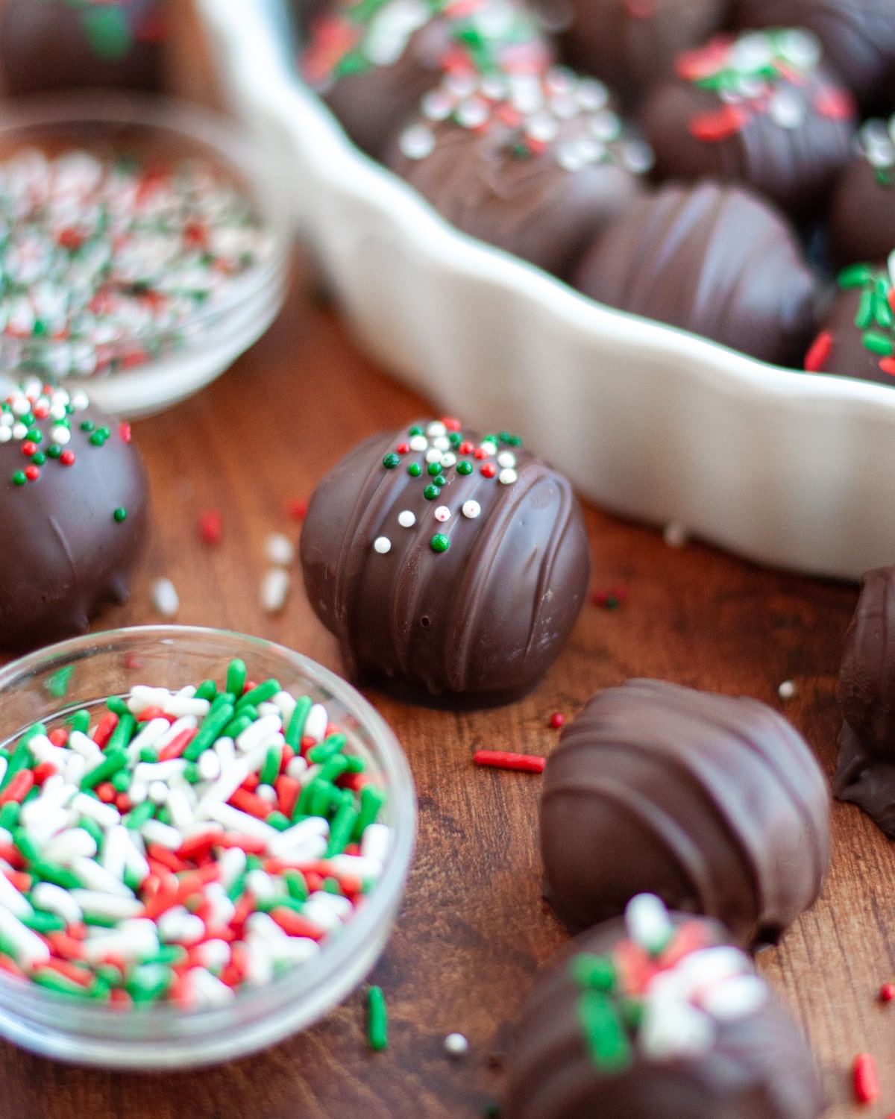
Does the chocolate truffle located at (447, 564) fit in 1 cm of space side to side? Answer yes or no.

No

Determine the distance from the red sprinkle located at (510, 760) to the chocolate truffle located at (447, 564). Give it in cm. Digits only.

2.4

